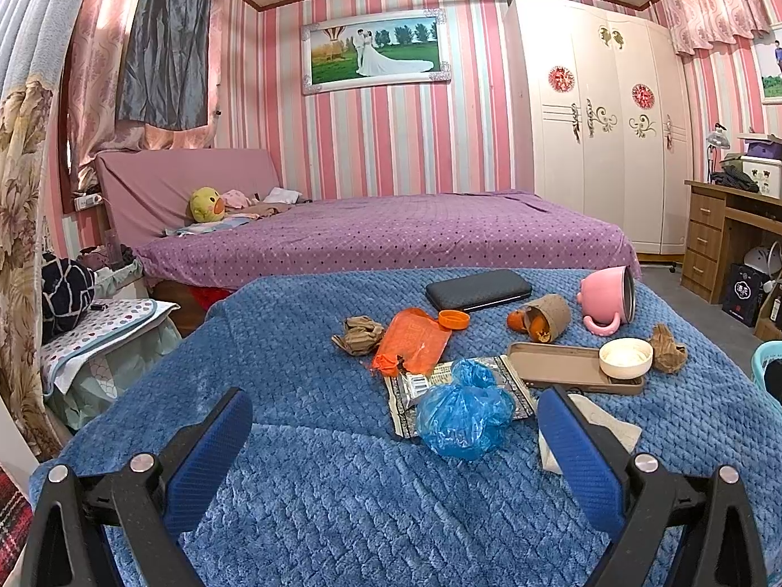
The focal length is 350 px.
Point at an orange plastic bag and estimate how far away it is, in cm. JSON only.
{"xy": [416, 339], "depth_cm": 36.3}
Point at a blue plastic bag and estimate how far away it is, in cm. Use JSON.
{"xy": [463, 416], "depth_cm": 20.9}
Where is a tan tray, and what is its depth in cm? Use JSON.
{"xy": [572, 368], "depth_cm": 32.1}
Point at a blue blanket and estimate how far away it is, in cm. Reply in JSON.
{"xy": [351, 546], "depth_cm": 16.7}
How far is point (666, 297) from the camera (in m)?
1.662
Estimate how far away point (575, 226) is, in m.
1.119
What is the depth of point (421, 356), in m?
0.344
